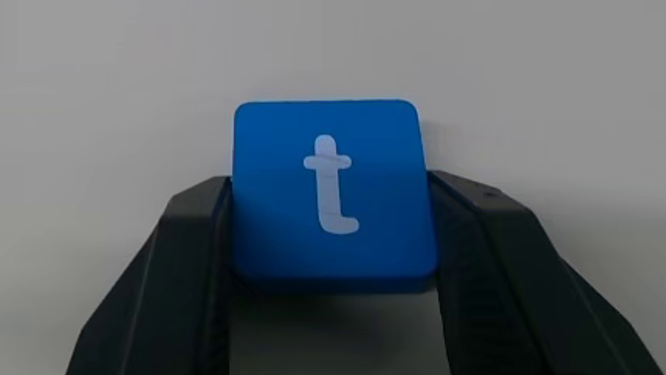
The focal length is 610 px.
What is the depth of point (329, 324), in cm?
10.2
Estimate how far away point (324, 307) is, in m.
0.104
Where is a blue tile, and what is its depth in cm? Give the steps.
Position in the image: (329, 175)
Edge pixels: (233, 196), (428, 196)
Size in the image = 428 - 233 = 195 px
True size ~ 3.0 cm
Distance from the camera = focal length * true size / size in the image = 610 * 3.0 / 195 = 9.4 cm
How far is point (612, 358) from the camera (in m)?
0.060
